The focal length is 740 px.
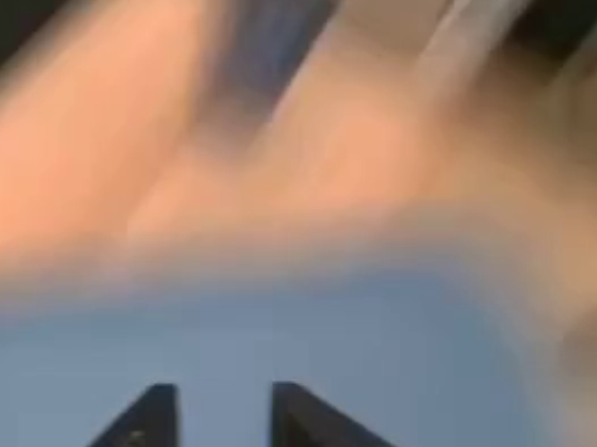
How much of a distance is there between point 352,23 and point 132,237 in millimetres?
283

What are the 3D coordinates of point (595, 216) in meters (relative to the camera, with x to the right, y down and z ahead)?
(0.227, -0.003, 0.621)

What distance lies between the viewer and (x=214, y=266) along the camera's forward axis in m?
0.517

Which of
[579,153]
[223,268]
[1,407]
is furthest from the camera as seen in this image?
[579,153]

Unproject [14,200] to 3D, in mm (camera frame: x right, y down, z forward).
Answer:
(-204, -17, 507)

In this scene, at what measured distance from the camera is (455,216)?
589mm

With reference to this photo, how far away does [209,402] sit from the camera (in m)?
0.469

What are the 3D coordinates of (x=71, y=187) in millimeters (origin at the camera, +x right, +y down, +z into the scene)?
(-166, -27, 523)

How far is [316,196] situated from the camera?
56.8cm

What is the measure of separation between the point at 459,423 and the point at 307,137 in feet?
0.789

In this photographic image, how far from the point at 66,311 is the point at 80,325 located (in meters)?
0.013

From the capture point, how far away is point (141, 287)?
19.57 inches

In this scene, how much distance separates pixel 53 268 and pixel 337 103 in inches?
10.48

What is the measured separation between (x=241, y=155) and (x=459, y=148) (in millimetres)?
177

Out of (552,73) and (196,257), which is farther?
(552,73)

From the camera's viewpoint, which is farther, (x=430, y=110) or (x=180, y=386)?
(x=430, y=110)

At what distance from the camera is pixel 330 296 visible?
527 millimetres

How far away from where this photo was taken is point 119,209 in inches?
20.61

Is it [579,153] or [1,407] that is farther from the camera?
[579,153]

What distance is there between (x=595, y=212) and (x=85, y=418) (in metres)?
0.424

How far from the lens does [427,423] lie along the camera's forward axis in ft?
1.640

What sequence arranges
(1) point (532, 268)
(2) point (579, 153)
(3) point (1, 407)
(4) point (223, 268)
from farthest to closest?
(2) point (579, 153)
(1) point (532, 268)
(4) point (223, 268)
(3) point (1, 407)

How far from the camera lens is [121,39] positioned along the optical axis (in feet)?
1.964
